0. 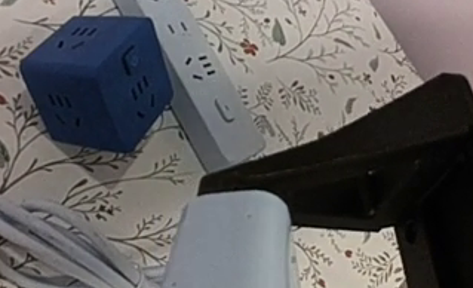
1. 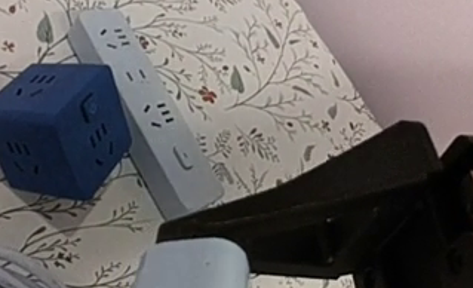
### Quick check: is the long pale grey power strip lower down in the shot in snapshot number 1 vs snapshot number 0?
yes

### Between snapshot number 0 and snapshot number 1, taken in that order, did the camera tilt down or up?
up

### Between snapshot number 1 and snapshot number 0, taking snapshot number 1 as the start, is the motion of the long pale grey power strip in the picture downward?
no

